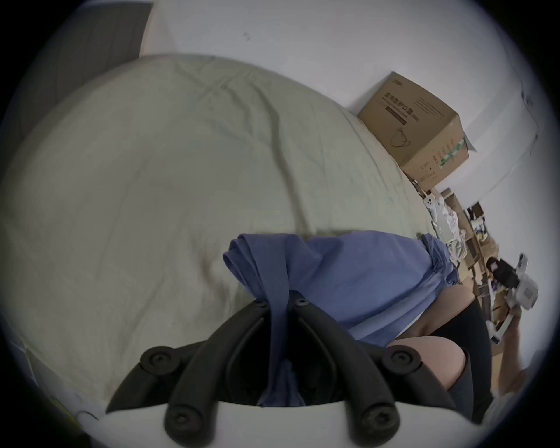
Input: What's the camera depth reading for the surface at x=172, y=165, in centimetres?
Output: 14.6 centimetres
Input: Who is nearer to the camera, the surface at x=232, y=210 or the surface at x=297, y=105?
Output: The surface at x=232, y=210
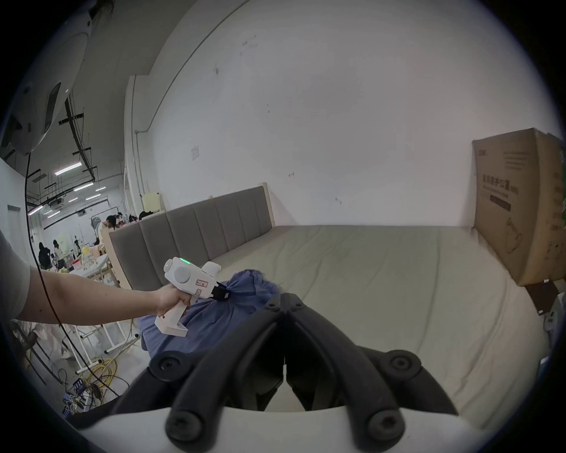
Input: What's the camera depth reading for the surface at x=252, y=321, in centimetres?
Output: 7.6 centimetres
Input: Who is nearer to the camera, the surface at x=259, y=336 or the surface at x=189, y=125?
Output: The surface at x=259, y=336
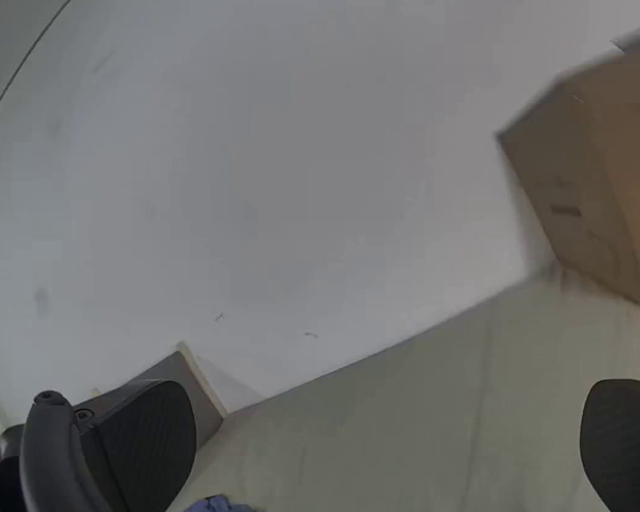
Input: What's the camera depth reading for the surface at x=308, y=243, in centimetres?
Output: 127.8 centimetres
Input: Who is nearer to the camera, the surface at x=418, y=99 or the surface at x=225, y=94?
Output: The surface at x=418, y=99
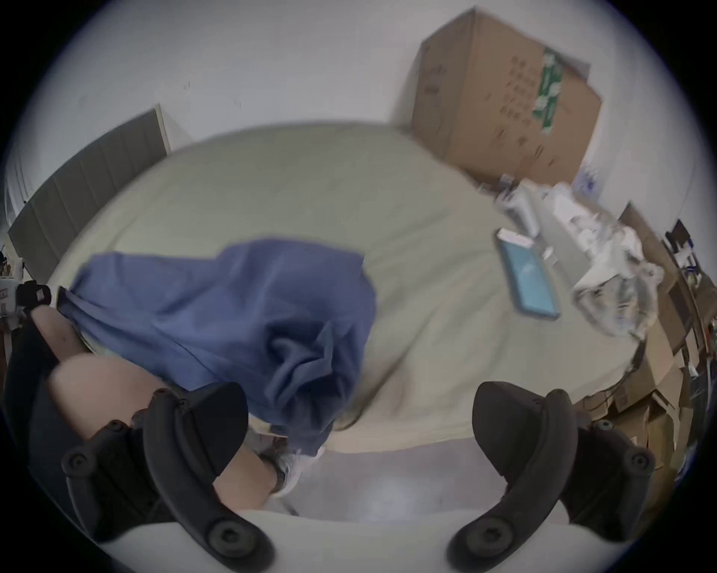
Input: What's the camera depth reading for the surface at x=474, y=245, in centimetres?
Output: 28.4 centimetres
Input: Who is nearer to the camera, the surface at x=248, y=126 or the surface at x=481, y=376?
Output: The surface at x=481, y=376
